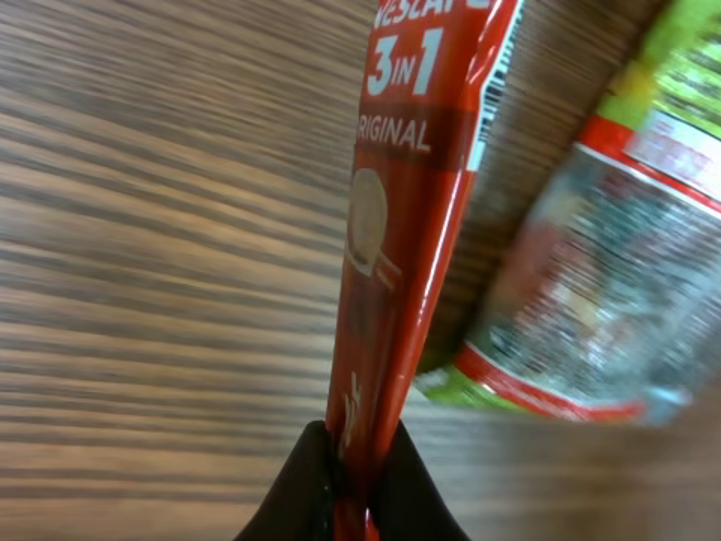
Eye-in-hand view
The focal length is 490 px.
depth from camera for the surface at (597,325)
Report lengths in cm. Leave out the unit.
14.0

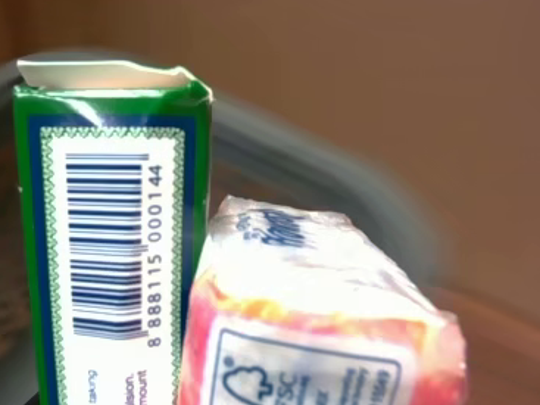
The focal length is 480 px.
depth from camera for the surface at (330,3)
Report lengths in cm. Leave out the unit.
46.3

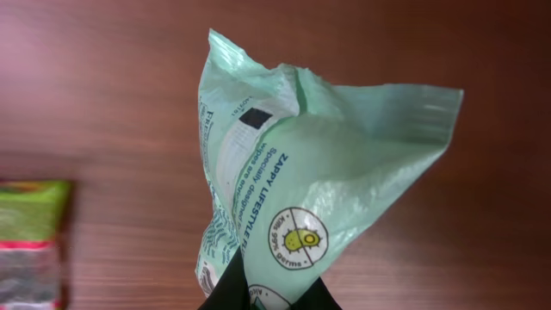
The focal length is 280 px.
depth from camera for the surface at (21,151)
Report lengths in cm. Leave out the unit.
26.4

